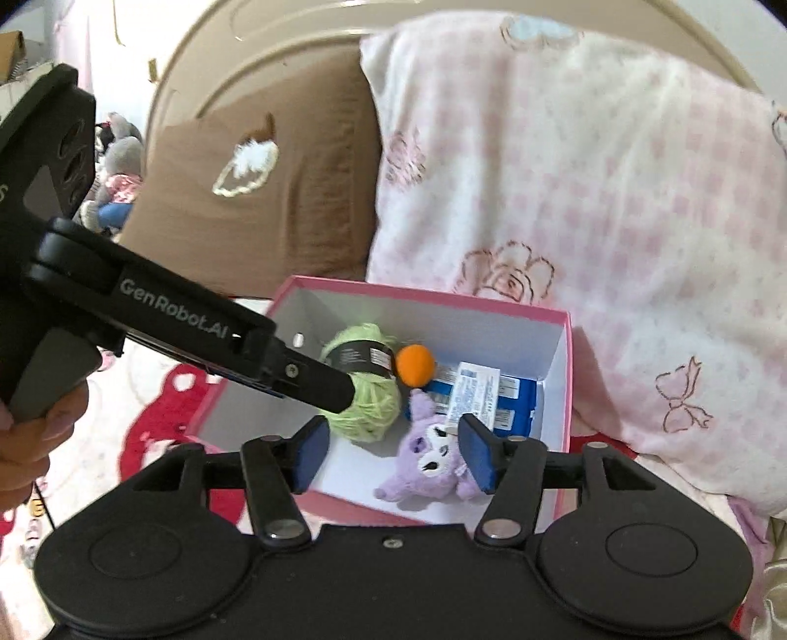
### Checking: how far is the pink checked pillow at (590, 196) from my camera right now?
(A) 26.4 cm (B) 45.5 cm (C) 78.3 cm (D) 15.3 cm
A

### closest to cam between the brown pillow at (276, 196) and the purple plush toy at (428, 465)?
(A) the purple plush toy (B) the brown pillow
A

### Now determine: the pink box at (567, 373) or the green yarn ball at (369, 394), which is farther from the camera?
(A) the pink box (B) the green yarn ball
B

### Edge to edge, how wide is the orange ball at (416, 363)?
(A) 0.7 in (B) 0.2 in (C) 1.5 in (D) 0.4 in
C

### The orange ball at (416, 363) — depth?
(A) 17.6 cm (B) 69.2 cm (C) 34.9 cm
C

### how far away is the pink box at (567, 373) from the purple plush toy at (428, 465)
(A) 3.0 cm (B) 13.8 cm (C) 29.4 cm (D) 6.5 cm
B

